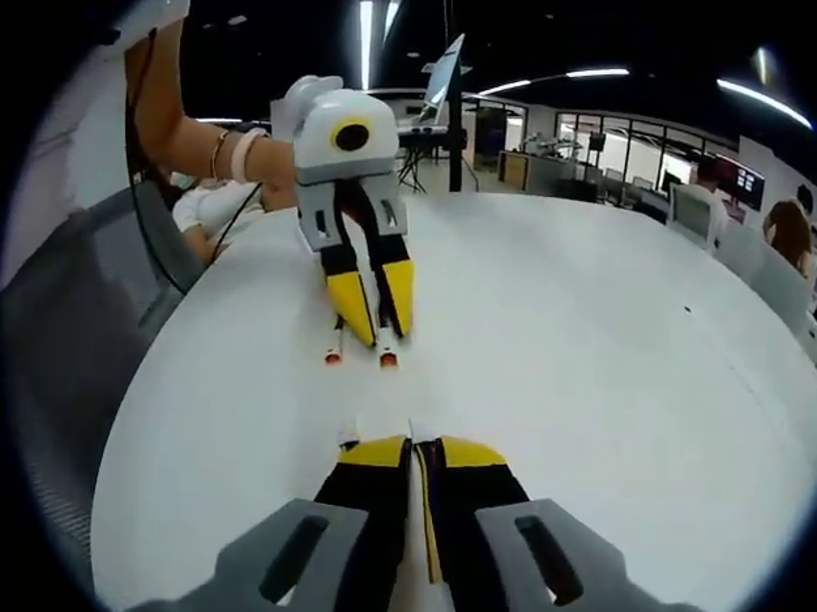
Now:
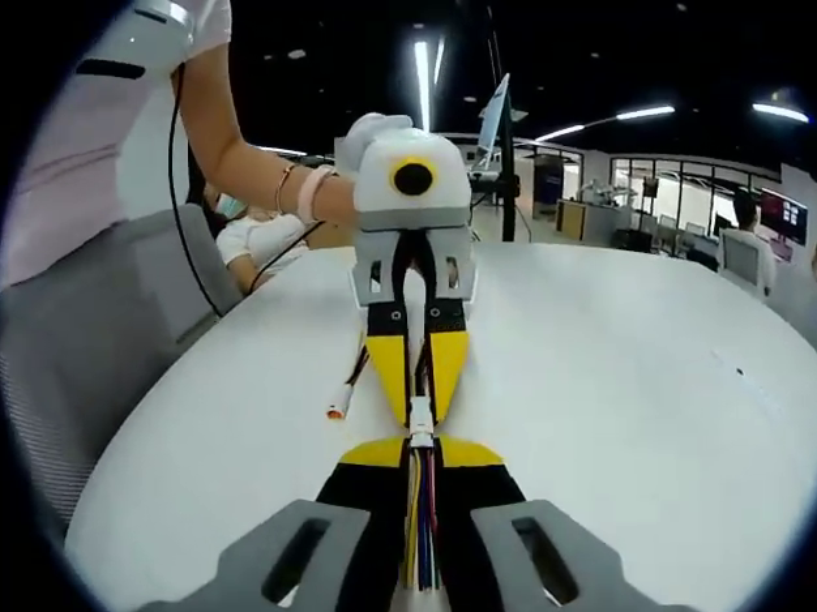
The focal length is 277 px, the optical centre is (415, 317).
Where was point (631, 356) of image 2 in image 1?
[583, 292]
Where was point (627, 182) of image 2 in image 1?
[572, 135]
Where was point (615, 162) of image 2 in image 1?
[561, 116]
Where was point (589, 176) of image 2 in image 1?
[533, 129]
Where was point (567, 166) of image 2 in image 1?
[510, 119]
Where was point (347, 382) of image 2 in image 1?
[332, 330]
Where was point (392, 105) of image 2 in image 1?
[334, 62]
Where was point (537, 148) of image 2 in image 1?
[479, 101]
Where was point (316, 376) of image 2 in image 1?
[300, 329]
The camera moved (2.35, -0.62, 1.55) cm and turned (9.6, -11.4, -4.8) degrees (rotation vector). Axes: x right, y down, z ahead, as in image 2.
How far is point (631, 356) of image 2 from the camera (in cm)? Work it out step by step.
Same point in image 1: (583, 292)
Lens distortion: too large to triangulate
Depth ≈ 18.6 cm
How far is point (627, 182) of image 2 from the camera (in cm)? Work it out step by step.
Same point in image 1: (572, 135)
Lens distortion: too large to triangulate
Depth ≈ 407.7 cm
